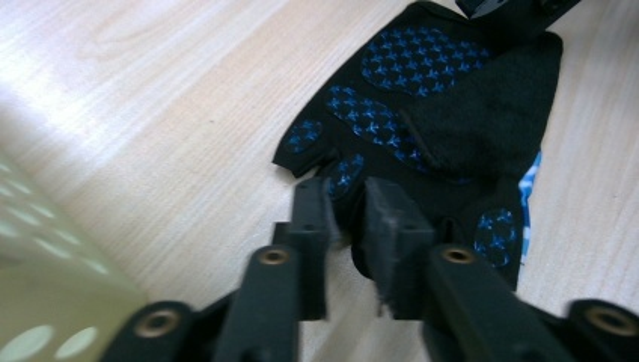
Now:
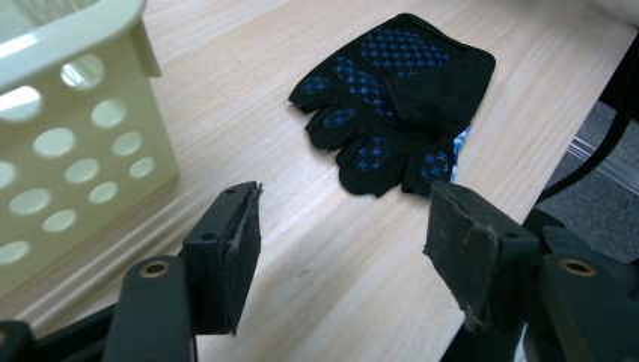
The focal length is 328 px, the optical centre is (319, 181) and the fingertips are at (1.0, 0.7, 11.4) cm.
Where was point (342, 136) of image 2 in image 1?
[355, 206]
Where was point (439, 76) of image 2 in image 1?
[479, 87]
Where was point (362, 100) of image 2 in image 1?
[372, 142]
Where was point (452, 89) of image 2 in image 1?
[504, 104]
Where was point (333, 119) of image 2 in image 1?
[337, 182]
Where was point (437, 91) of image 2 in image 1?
[481, 112]
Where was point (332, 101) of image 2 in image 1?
[330, 154]
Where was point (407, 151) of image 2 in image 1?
[449, 216]
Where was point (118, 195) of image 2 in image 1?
out of view
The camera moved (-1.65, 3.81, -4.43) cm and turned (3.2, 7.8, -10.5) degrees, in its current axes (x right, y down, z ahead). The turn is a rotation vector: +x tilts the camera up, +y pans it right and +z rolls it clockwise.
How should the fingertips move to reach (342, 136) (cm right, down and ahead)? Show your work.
Same point in image 1: (355, 206)
Lens distortion: small
Corrected for the turn = (355, 206) rotated by (-3.2, -7.8, 10.5) degrees = (304, 226)
Parallax in y = 226 − 136 = 90 px
Pixels from centre = 226 − 181 = 45 px
Depth = (focal length × move down − pixels from centre × move ahead) ÷ parallax = (328 × 3.81 − 45 × (-4.43)) ÷ 90 = (1249.68 − (-199.35)) ÷ 90 = 1449.03 ÷ 90 = 16.1 cm
Right of the camera = (x − centre x) × depth ÷ focal length = (342 − 319) × 16.1 ÷ 328 = 1.1 cm
Down from the camera = (y − centre y) × depth ÷ focal length = (136 − 181) × 16.1 ÷ 328 = -2.2 cm
Offset = (right, down, depth) − fingertips = (1.1, -2.2, 16.1) − (1.0, 0.7, 11.4) = (0.1, -2.9, 4.7) cm
Between the fingers? no
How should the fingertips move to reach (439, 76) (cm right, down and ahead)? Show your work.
Same point in image 1: (479, 87)
Lens distortion: small
Corrected for the turn = (479, 87) rotated by (-3.2, -7.8, 10.5) degrees = (437, 136)
Parallax in y = 136 − 76 = 60 px
Pixels from centre = 136 − 181 = -45 px
Depth = (focal length × move down − pixels from centre × move ahead) ÷ parallax = (328 × 3.81 − (-45) × (-4.43)) ÷ 60 = (1249.68 − 199.35) ÷ 60 = 1050.33 ÷ 60 = 17.5 cm
Right of the camera = (x − centre x) × depth ÷ focal length = (439 − 319) × 17.5 ÷ 328 = 6.4 cm
Down from the camera = (y − centre y) × depth ÷ focal length = (76 − 181) × 17.5 ÷ 328 = -5.6 cm
Offset = (right, down, depth) − fingertips = (6.4, -5.6, 17.5) − (1.0, 0.7, 11.4) = (5.4, -6.3, 6.1) cm
Between the fingers? no
